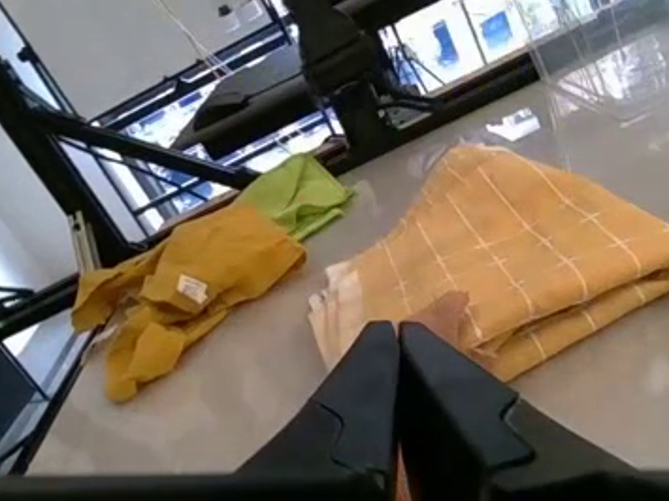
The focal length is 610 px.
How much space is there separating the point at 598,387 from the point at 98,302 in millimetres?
553

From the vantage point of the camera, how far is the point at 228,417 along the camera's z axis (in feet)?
1.431

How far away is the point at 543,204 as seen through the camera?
14.97 inches

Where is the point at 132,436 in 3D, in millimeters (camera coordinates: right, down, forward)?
(-155, 143, 473)

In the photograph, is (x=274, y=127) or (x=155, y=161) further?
(x=274, y=127)

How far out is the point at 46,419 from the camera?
57.4 centimetres

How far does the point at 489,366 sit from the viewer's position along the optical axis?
320mm

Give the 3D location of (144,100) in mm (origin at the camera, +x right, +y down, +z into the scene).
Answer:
(-988, -779, 3182)

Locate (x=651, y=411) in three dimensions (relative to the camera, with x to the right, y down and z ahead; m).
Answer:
(0.147, 0.075, 0.282)

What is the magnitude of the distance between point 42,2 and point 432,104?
2.865 m

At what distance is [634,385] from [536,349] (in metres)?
0.049

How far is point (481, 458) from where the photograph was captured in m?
0.062

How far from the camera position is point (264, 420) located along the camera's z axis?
1.351 feet

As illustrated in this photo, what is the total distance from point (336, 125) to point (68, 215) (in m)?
0.361

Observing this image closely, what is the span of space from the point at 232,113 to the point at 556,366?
2.996ft

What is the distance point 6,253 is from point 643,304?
137.89 inches

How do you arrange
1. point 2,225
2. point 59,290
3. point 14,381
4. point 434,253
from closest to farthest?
point 434,253 → point 59,290 → point 14,381 → point 2,225

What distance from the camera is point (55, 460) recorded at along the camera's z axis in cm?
49.5

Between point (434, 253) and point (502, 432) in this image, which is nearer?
point (502, 432)

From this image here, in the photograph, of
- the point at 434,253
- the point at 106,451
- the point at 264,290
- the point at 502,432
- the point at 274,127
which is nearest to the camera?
the point at 502,432

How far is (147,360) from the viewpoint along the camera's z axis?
0.529 metres

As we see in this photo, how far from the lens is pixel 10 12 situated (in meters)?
2.968

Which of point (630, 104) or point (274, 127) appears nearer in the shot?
point (630, 104)
